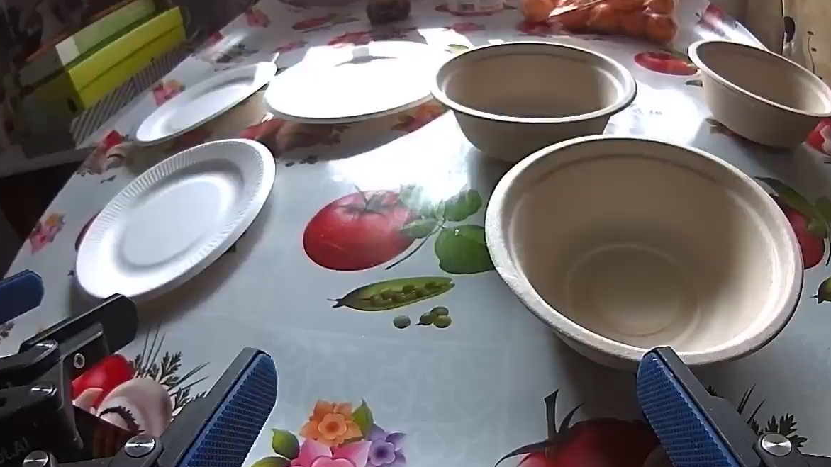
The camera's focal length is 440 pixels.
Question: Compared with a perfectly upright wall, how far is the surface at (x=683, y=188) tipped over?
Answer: About 34°

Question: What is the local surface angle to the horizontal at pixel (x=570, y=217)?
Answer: About 55°

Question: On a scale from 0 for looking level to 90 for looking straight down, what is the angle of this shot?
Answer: About 42°

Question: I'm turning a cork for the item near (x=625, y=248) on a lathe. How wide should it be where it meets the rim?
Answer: About 4.8 inches

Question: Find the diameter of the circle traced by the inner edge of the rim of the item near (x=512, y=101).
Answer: About 4.7 inches

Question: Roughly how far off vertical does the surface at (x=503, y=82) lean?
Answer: About 32°

